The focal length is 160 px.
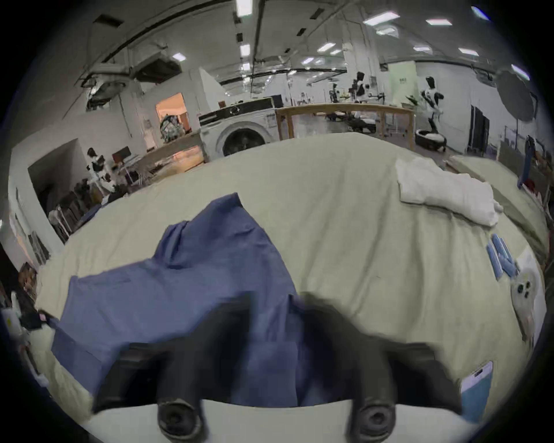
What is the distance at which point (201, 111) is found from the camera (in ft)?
15.24

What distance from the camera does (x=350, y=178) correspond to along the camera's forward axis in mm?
350

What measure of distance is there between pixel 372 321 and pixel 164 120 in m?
1.89

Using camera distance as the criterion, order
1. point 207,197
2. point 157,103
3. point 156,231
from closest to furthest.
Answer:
point 156,231 → point 207,197 → point 157,103

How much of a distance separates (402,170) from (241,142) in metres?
1.20

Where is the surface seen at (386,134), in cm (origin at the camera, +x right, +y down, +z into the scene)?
(271.2, -216.2, 308.6)

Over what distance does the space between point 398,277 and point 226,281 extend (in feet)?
0.64

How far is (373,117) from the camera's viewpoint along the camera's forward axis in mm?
3138

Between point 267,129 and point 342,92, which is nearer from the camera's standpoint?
point 267,129

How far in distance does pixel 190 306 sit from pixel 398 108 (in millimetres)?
2087

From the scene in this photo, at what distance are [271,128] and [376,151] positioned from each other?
36.85 inches

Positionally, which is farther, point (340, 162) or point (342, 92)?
point (342, 92)

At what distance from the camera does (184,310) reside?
0.16 m

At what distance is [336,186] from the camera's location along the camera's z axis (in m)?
0.34

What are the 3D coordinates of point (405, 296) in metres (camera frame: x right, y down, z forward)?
(0.145, 0.085, 0.135)

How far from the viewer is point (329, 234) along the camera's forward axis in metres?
0.23

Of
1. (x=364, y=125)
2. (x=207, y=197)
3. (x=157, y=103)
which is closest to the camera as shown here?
(x=207, y=197)

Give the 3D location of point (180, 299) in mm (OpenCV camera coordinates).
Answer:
(-124, 99, 172)

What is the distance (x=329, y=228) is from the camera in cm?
24.3

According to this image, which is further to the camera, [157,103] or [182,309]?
[157,103]

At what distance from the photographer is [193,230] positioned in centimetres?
23.0

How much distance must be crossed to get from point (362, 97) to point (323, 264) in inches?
173.37

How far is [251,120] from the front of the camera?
3.613 ft
